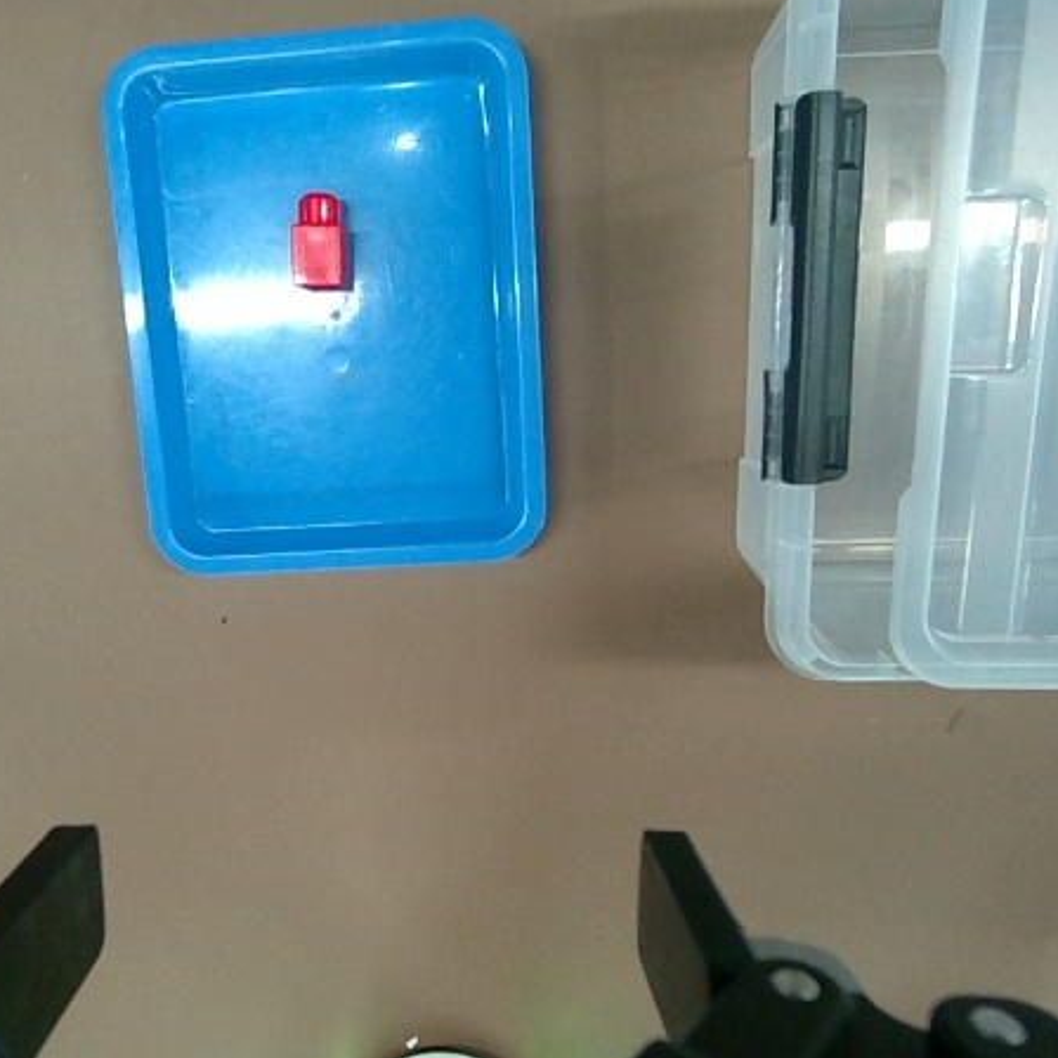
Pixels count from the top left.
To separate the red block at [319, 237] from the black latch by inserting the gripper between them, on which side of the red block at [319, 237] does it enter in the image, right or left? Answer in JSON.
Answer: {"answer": "right"}
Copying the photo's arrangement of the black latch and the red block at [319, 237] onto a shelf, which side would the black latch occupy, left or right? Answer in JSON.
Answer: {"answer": "right"}
